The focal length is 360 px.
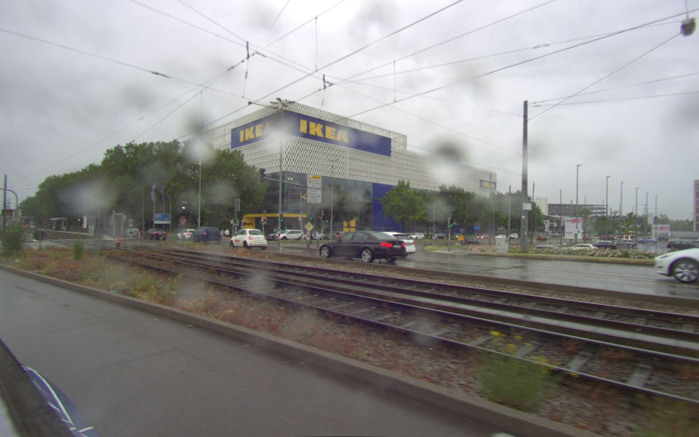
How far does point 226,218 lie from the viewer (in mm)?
67622

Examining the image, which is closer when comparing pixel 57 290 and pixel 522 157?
pixel 57 290

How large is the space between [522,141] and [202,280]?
86.2 feet

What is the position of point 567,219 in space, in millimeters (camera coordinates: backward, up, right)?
(-75361, -382, 46266)

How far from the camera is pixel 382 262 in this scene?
621 inches

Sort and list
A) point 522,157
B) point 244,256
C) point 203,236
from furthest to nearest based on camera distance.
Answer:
point 203,236, point 522,157, point 244,256

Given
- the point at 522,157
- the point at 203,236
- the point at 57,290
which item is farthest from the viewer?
the point at 203,236

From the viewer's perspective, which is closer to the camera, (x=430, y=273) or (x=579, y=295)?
(x=579, y=295)

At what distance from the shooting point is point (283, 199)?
102ft

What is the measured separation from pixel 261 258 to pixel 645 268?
2079 centimetres

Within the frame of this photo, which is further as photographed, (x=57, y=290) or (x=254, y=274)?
(x=254, y=274)

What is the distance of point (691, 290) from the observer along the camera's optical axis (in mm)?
11233

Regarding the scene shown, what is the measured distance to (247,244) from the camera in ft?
85.7

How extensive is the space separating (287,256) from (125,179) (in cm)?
7062

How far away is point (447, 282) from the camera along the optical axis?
37.9 feet

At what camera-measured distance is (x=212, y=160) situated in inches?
2780

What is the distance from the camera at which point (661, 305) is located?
7.90 metres

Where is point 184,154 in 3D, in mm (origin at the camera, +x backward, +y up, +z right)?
(-75391, 12726, -33123)

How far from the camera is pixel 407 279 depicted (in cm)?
1221

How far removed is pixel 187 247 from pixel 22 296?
21.1m

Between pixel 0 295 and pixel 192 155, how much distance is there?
246 ft

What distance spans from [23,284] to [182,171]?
71554 mm

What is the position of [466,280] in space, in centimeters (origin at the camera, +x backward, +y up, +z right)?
(-1134, -193, 384)
